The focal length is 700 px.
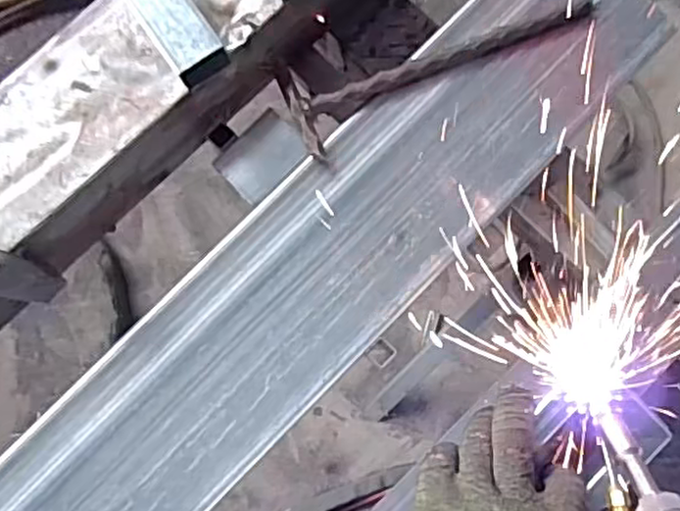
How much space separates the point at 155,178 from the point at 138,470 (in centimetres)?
24.3

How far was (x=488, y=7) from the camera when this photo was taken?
0.604 meters

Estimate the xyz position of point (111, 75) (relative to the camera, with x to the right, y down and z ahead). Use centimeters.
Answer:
(-16.5, -13.1, 56.4)

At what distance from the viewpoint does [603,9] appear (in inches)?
23.60

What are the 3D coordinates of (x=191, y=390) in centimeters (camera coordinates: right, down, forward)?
(-11.5, 11.1, 57.4)

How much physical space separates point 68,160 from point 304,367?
0.766 ft

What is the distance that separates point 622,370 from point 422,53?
1.049 feet

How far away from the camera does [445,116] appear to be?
595mm

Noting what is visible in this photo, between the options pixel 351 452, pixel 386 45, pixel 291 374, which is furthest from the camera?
pixel 351 452

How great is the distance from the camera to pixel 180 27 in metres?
0.528

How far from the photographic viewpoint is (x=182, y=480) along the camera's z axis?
0.565 metres

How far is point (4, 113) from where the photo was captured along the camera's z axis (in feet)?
1.836

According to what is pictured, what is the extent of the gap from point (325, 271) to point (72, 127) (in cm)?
21.3

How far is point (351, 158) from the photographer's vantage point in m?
0.598

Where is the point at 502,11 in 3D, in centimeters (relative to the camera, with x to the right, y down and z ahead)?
(14.1, -20.5, 59.8)

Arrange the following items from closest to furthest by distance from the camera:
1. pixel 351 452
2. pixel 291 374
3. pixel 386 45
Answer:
1. pixel 291 374
2. pixel 386 45
3. pixel 351 452

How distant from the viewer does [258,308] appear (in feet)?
1.899

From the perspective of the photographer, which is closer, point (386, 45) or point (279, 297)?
point (279, 297)

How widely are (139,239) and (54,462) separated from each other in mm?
748

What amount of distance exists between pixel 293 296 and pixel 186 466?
160mm

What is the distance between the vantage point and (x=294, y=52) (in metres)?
0.634

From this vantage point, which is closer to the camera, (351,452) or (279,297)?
(279,297)

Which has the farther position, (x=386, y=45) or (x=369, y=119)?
(x=386, y=45)
